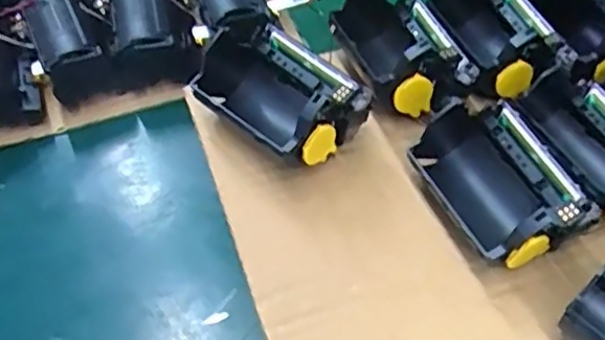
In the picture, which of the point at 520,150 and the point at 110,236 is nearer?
the point at 520,150

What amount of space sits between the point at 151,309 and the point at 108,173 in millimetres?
88

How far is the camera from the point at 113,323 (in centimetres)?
30.9

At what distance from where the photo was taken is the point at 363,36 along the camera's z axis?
34.0 cm

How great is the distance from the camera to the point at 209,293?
0.319 meters

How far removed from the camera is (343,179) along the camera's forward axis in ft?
0.978

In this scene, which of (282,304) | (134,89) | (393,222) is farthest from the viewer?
(134,89)

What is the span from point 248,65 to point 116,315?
14.0 cm

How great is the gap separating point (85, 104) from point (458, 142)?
0.215 meters

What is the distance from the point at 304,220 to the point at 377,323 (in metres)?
0.055

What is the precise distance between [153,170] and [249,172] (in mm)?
97

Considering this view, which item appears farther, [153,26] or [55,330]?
[153,26]

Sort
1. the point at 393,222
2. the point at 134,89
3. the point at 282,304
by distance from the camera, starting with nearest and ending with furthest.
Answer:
the point at 282,304, the point at 393,222, the point at 134,89

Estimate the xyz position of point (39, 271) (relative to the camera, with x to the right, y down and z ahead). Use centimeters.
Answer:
(-13.6, 5.2, 32.3)

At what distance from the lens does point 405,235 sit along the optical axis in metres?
0.281

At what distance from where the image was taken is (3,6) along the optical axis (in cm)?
37.1

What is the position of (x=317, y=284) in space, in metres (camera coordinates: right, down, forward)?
(0.006, 0.047, 0.261)

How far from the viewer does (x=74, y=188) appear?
1.152 feet

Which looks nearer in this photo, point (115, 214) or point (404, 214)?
point (404, 214)

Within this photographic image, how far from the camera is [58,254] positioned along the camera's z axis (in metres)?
0.328

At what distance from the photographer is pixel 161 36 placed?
0.353 meters

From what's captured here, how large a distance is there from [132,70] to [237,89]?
0.269 ft

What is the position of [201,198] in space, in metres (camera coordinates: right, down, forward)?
(-0.057, 0.016, 0.356)
